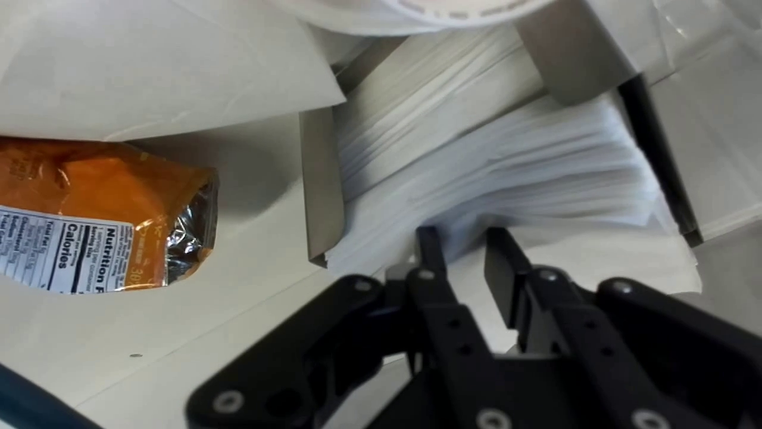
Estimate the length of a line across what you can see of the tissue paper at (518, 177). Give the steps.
True span ≈ 10.9 cm
Endpoints: (351, 202), (646, 159)
Span in pixels = √((646 - 351)² + (202 - 159)²) = 298 px
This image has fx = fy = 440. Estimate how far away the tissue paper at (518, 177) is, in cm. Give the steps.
Distance from the camera = focal length · true span / span in pixels = 440 · 10.9 / 298 = 16.1 cm
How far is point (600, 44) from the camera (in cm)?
13.3
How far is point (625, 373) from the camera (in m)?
0.08
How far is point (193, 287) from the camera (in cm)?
42.1
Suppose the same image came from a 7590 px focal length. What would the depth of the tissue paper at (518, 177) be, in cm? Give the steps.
Distance from the camera = focal length · true span / span in pixels = 7590 · 10.9 / 298 = 277.6 cm
